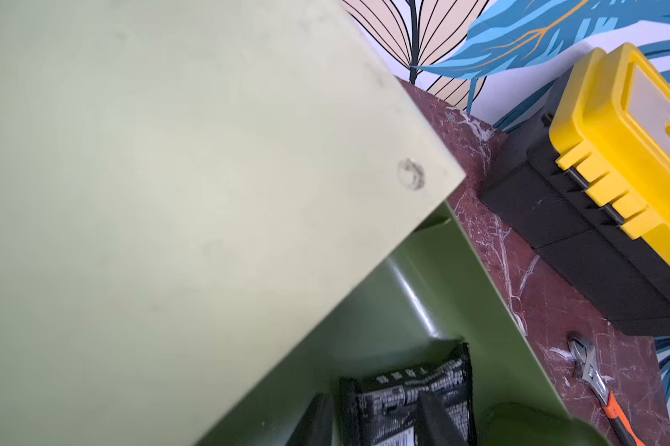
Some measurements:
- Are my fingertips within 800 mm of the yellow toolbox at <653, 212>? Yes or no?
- Yes
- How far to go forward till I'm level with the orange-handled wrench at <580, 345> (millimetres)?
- Estimated 230 mm.
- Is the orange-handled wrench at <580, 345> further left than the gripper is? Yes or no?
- No
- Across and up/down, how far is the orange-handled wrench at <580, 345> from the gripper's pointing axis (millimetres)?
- It's 295 mm to the right and 210 mm down in the gripper's frame.
